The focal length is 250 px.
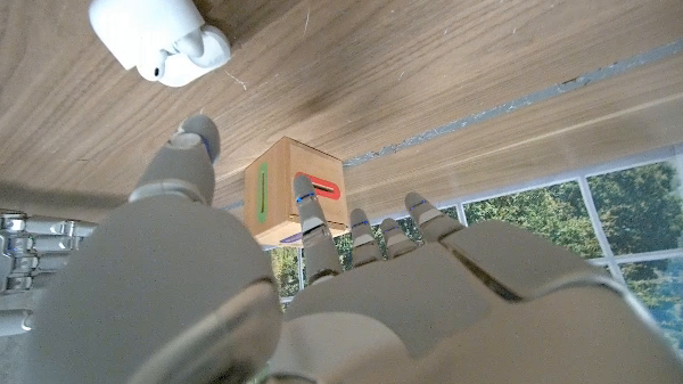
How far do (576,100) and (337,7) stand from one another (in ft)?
0.881

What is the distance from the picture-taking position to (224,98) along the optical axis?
216 millimetres

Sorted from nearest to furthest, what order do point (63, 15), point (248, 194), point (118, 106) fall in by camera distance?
point (63, 15)
point (118, 106)
point (248, 194)

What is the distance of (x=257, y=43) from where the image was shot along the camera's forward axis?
175 millimetres

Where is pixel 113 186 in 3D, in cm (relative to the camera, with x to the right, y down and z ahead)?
(-30.1, -0.6, 32.8)

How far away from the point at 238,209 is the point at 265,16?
34.5 centimetres

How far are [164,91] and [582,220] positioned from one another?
601 mm

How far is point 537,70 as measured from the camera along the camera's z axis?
8.84 inches

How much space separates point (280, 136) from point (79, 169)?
239 millimetres

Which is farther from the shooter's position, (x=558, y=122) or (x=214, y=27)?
(x=558, y=122)

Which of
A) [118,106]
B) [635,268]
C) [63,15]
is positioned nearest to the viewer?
[63,15]

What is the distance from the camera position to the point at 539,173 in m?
0.445

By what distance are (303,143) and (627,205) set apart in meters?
0.518

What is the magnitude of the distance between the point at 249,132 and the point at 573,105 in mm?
338

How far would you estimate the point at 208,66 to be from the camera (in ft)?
0.533

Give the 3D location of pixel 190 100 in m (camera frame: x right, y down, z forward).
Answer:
(-0.128, -0.070, 0.214)

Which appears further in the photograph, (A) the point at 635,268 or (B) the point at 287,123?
(A) the point at 635,268

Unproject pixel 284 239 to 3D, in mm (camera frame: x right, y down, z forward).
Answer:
(-68, 52, 294)

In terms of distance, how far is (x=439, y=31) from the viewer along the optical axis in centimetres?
18.2

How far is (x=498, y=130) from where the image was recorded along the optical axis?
1.000 feet

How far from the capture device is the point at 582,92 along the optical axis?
25.9 cm

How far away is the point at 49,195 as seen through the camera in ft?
1.092

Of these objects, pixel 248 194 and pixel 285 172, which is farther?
pixel 248 194
